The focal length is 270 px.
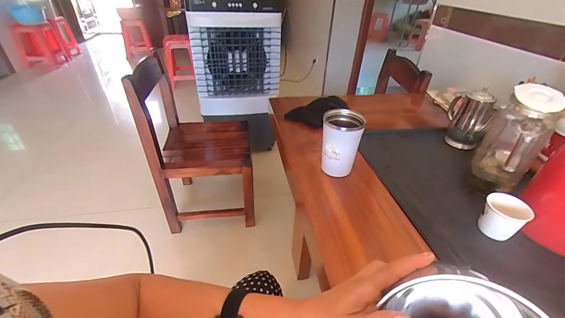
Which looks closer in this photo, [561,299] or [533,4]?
[561,299]

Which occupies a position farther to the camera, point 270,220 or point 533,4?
point 270,220

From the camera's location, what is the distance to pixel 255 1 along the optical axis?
4.337 ft

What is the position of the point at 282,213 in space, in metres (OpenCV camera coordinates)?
(-0.001, 0.265, 1.312)

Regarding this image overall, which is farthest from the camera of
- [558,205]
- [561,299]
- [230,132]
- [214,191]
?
[214,191]

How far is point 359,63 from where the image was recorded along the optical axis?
7.935 ft

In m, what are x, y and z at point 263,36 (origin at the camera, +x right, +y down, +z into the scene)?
(-0.101, -0.655, 1.430)

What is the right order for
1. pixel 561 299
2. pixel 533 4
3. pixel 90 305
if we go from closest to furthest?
pixel 90 305, pixel 561 299, pixel 533 4

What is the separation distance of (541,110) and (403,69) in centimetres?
92.0

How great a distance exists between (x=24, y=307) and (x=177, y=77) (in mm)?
2725

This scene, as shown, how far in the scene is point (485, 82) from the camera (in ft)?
2.805

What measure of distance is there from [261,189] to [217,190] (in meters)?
0.446

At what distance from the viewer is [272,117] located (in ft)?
5.096

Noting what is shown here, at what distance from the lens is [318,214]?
553 mm

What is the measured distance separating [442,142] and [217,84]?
1.171 metres

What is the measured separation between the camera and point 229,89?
1535 mm

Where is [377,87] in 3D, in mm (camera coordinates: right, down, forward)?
(472, -355, 1325)

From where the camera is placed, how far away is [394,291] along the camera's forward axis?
0.798 feet

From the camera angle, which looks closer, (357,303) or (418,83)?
(357,303)

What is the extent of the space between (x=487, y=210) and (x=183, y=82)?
8.857 feet

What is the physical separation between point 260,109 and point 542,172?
1210mm

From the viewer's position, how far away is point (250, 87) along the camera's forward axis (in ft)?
5.145

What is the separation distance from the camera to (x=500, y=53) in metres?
0.829
